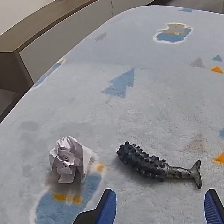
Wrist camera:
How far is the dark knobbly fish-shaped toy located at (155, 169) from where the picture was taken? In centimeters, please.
It's 15.6 cm away.
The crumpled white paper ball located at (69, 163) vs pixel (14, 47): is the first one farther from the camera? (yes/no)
No
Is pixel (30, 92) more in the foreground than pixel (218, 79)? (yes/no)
No
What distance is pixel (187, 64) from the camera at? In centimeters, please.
It's roughly 26.2 cm from the lens.
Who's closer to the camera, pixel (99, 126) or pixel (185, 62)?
That's pixel (99, 126).
